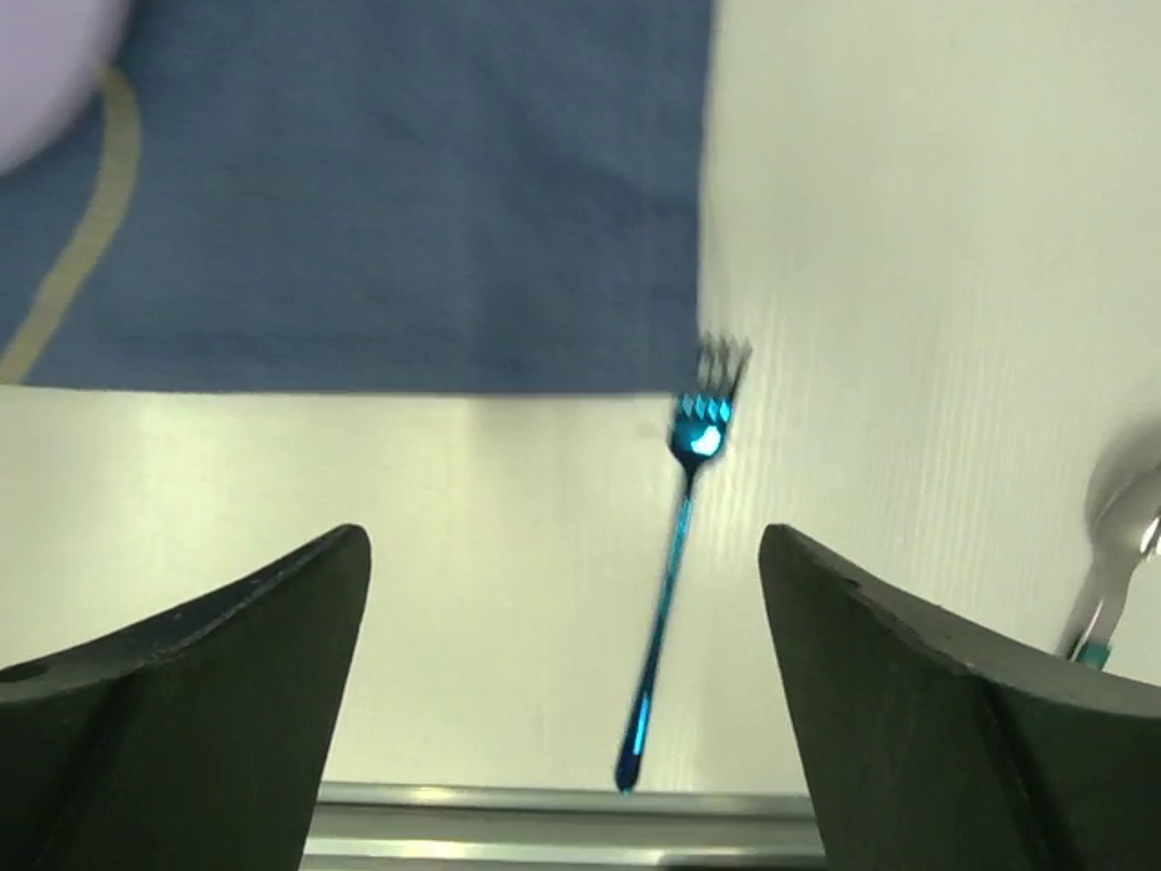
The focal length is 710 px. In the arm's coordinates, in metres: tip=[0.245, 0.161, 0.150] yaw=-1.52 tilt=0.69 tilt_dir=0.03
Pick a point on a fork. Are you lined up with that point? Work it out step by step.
Fork: pixel (702, 412)
Where the gripper would land if lowered vertically: (561, 426)
Gap right in the image ≈ 0.057 m
Gap up in the image ≈ 0.005 m
Image right, in the arm's axes = (cos(yaw), sin(yaw)) = (cos(-1.52), sin(-1.52)) = (0.051, -0.999)
Image up, in the arm's axes = (-sin(yaw), cos(yaw)) = (0.999, 0.051)
Move = gap right × image right + gap up × image up = 0.057 × (0.051, -0.999) + 0.005 × (0.999, 0.051) = (0.008, -0.057) m
Goal = tip + move = (0.245, 0.161) + (0.008, -0.057) = (0.253, 0.104) m
Distance to move = √(0.008² + (-0.057)²) = 0.058 m
Lined up (within 0.02 m)? 0.058 ≥ 0.02, so no
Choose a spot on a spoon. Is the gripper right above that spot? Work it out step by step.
Spoon: pixel (1127, 530)
Where the gripper would land if lowered vertically: (561, 426)
Gap right in the image ≈ 0.247 m
Gap up in the image ≈ -0.046 m
Image right, in the arm's axes = (cos(yaw), sin(yaw)) = (cos(-1.52), sin(-1.52)) = (0.051, -0.999)
Image up, in the arm's axes = (-sin(yaw), cos(yaw)) = (0.999, 0.051)
Move = gap right × image right + gap up × image up = 0.247 × (0.051, -0.999) + (-0.046) × (0.999, 0.051) = (-0.033, -0.249) m
Goal = tip + move = (0.245, 0.161) + (-0.033, -0.249) = (0.212, -0.088) m
Distance to move = √((-0.033)² + (-0.249)²) = 0.251 m
Lined up (within 0.02 m)? 0.251 ≥ 0.02, so no
